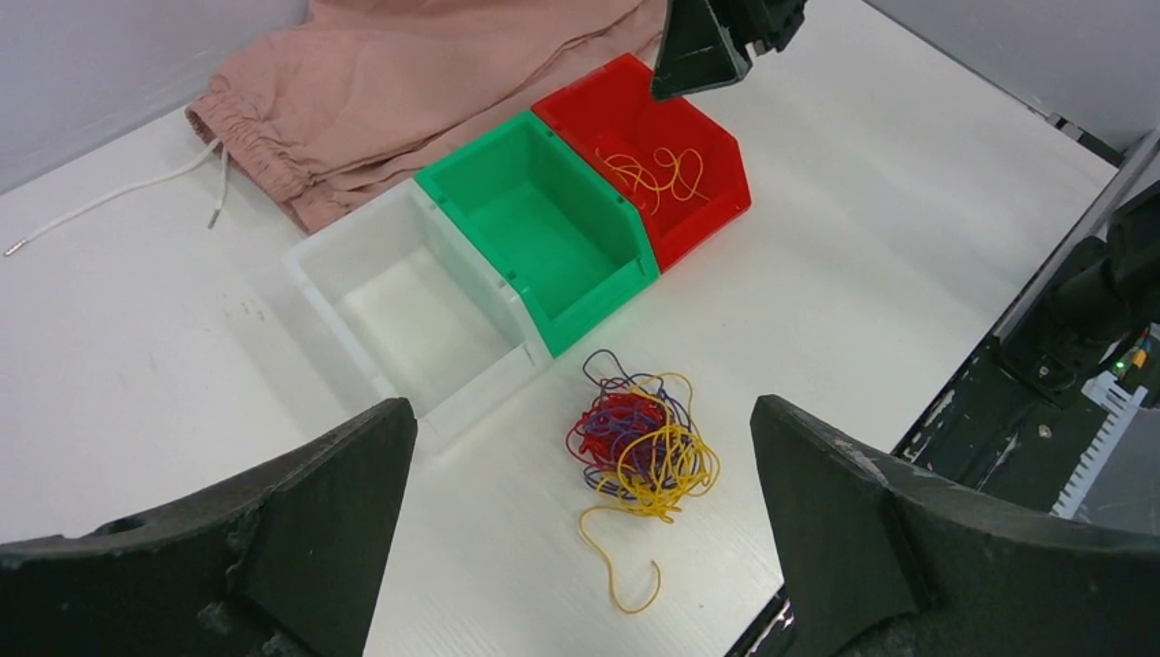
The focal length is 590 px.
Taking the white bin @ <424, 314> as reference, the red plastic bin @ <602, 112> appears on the right side in the photo.
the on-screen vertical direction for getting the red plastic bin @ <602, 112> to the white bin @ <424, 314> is down
